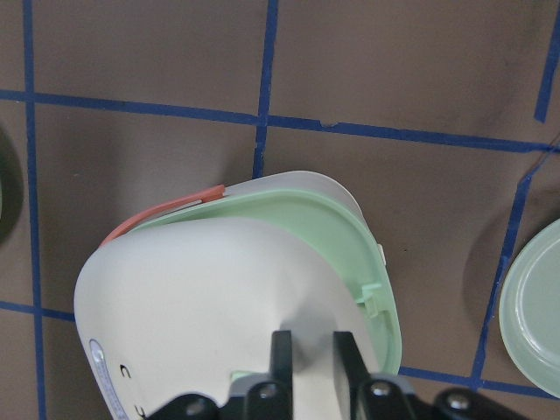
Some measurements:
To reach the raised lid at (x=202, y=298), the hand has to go left.
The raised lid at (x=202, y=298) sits nineteen centimetres from the camera.
